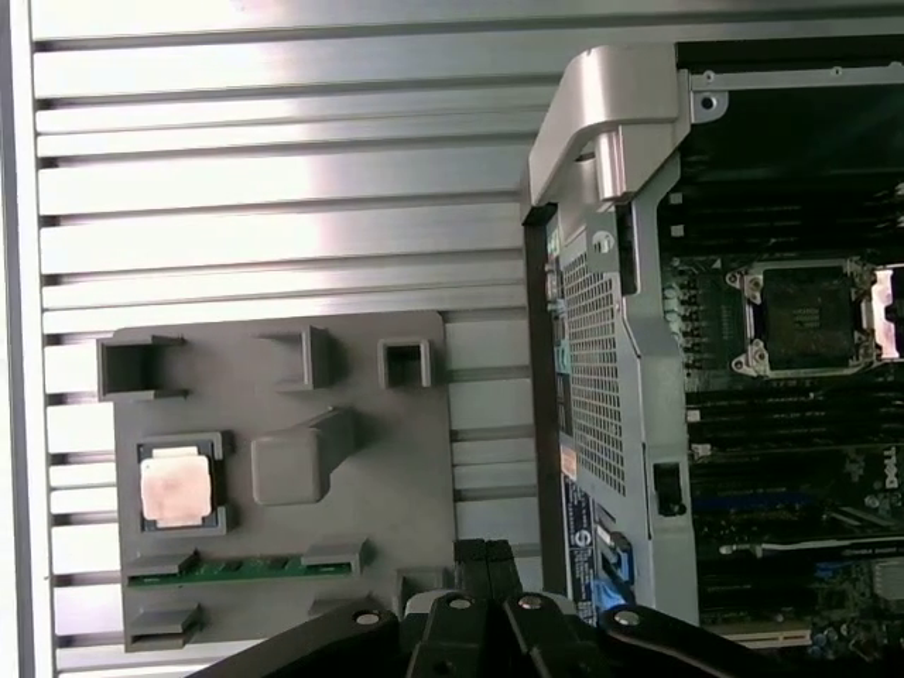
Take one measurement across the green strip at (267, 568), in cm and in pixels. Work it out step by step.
Physical size ≈ 12.6 cm
Edges: (142, 575), (350, 564)
Apparent size = √((350 - 142)² + (575 - 564)²) = 208 px
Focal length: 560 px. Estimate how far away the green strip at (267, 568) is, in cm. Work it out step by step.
Depth = focal length × physical size / apparent size = 560 × 12.6 / 208 = 33.9 cm
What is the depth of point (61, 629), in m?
0.365
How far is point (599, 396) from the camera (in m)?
0.265
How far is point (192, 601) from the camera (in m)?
0.360
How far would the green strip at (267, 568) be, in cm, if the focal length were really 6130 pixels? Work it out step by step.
Depth = focal length × physical size / apparent size = 6130 × 12.6 / 208 = 371.3 cm
